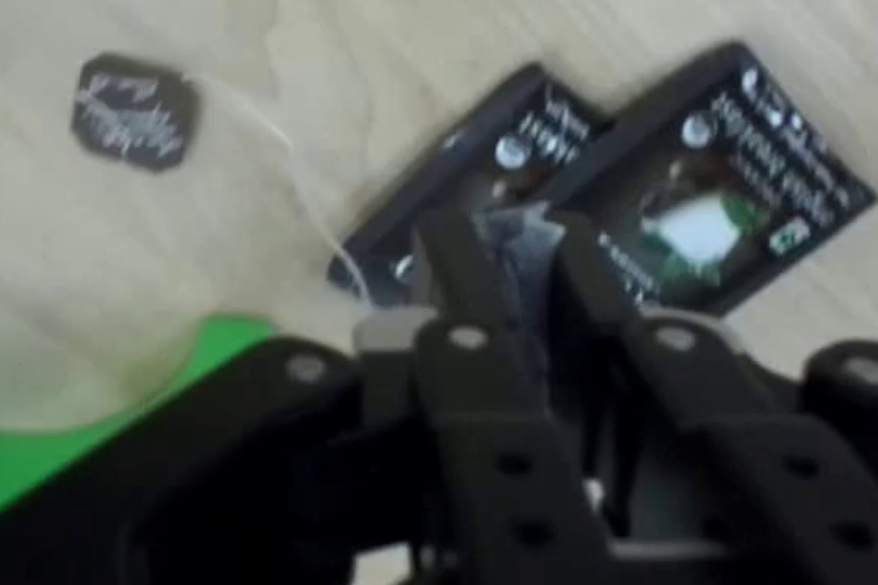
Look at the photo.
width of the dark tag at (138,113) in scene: 2.9cm
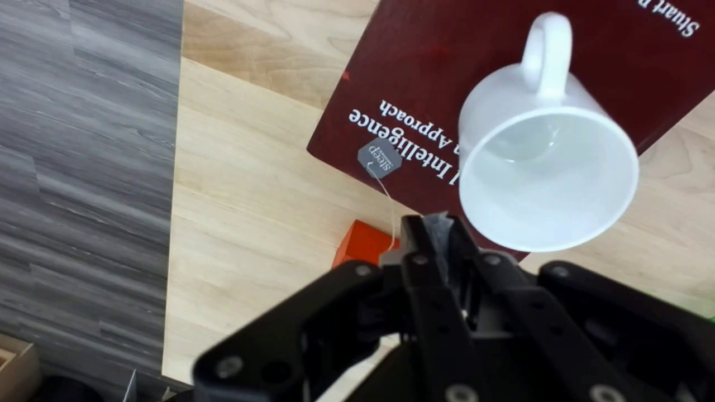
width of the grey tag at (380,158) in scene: 2.6cm
